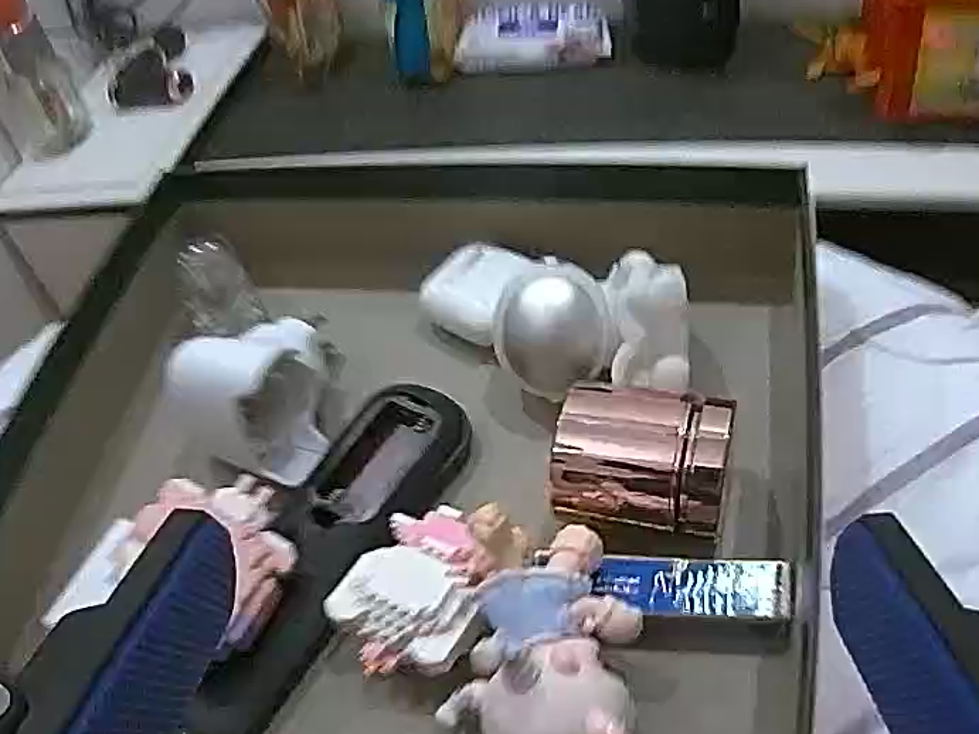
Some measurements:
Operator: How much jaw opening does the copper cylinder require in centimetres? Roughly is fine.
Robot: Something like 5 centimetres.
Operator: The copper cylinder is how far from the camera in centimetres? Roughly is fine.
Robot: Somewhere near 25 centimetres.
